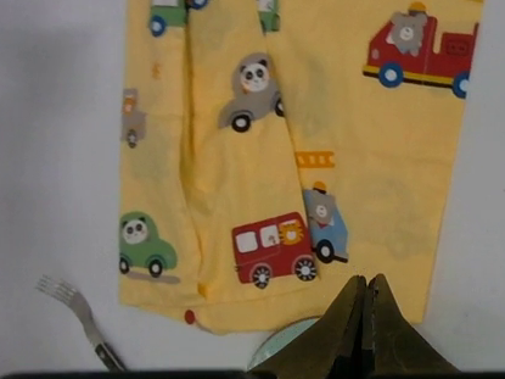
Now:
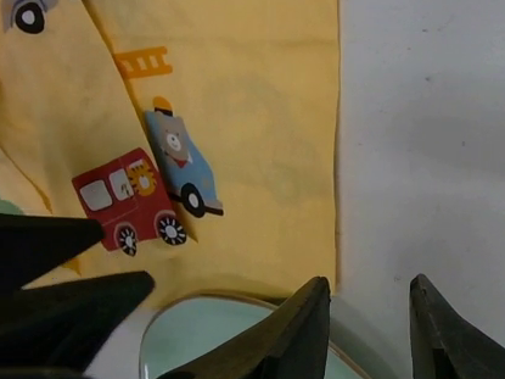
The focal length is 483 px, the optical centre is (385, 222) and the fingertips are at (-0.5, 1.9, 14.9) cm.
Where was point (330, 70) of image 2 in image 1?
[444, 179]
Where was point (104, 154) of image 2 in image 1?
[265, 213]
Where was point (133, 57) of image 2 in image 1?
[307, 155]
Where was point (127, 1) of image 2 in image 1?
[314, 122]
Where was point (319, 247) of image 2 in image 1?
[416, 289]
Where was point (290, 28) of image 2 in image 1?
[423, 152]
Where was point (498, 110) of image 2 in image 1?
out of view
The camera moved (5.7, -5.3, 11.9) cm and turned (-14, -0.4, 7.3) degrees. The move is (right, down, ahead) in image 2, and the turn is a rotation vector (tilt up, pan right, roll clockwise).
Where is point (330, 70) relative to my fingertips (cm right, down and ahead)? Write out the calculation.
In image 1: (444, 179)
Lens distortion: small
With the camera's turn undone = (444, 179) rotated by (14, 0.4, -7.3) degrees = (437, 47)
Disparity in x = 437 - 330 = 107 px
Pixels from centre = 437 - 385 = 52 px
Depth = (focal length · move right - pixels from centre · move ahead) / disparity = (483 · 5.7 - 52 · 11.9) / 107 = (2753.1 - 618.8) / 107 = 2134.3 / 107 = 19.9 cm
Right of the camera = (x - centre x) · depth / focal length = (330 - 385) · 19.9 / 483 = -2.3 cm
Down from the camera = (y - centre y) · depth / focal length = (70 - 222) · 19.9 / 483 = -6.3 cm
From the fingertips = (right, down, depth) - fingertips = (-2.3, -6.3, 19.9) - (-0.5, 1.9, 14.9) = (-1.8, -8.2, 5.0) cm
Between the fingers? no
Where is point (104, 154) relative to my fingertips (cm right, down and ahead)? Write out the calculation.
In image 1: (265, 213)
Lens distortion: small
With the camera's turn undone = (265, 213) rotated by (14, 0.4, -7.3) degrees = (257, 108)
Disparity in x = 257 - 104 = 153 px
Pixels from centre = 257 - 385 = -128 px
Depth = (focal length · move right - pixels from centre · move ahead) / disparity = (483 · 5.7 - (-128) · 11.9) / 153 = (2753.1 - (-1523.2)) / 153 = 4276.3 / 153 = 27.9 cm
Right of the camera ≈ -16.5 cm
Down from the camera ≈ -4.0 cm
From the fingertips = (right, down, depth) - fingertips = (-16.5, -4.0, 27.9) - (-0.5, 1.9, 14.9) = (-16.0, -5.9, 13.0) cm
Between the fingers? no
